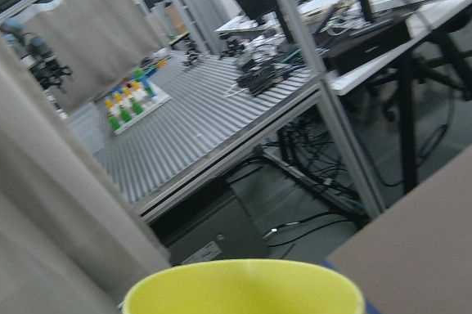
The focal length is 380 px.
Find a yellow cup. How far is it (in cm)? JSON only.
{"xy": [241, 298], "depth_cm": 15.3}
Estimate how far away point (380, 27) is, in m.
1.083
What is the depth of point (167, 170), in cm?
108.8
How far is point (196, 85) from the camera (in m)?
1.668
